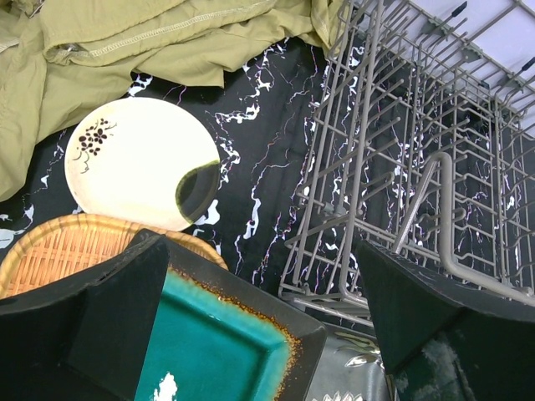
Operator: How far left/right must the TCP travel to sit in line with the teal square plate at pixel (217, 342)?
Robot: 4.5 centimeters left.
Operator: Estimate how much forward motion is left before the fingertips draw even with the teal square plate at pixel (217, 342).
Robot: 1.3 centimeters.
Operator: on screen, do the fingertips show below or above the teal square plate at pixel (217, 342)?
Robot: Above.
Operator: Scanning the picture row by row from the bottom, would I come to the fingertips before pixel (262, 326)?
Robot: No.
